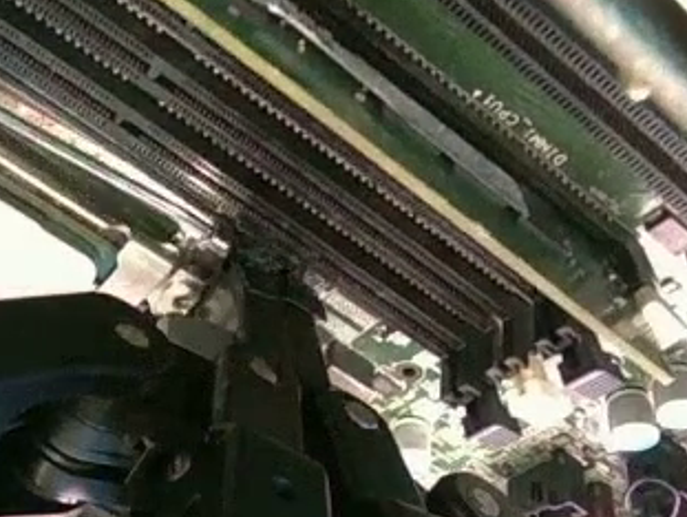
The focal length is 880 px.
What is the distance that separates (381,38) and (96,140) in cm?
4.7

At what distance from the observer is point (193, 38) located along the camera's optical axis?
12.4cm

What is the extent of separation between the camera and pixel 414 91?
130mm

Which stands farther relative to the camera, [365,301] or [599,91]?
[365,301]

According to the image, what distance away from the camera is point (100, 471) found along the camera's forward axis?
104mm

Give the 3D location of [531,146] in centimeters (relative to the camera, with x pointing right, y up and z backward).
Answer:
(2.7, 1.6, -13.6)

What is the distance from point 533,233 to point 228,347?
1.84 inches

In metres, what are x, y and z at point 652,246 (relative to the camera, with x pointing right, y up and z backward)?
(0.047, 0.001, -0.146)

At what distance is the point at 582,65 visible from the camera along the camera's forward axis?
11.6 centimetres

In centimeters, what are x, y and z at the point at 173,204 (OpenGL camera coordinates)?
(-2.8, 0.9, -14.6)

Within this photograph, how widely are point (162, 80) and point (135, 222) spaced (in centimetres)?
2.8

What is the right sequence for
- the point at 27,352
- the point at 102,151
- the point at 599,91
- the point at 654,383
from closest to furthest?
the point at 27,352 → the point at 599,91 → the point at 102,151 → the point at 654,383

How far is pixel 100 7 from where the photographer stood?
0.403ft

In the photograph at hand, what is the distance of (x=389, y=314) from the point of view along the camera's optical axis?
0.513ft

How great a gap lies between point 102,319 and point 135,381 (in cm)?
1.1

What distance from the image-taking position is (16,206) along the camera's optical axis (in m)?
0.142

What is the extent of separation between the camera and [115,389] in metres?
0.105

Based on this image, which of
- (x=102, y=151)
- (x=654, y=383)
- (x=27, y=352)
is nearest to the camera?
(x=27, y=352)

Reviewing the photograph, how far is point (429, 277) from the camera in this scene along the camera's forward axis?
0.493 ft

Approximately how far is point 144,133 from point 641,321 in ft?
0.257

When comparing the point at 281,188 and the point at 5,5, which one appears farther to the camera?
the point at 281,188

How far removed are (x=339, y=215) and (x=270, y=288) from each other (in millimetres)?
16

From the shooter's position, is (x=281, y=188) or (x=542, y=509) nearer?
(x=281, y=188)
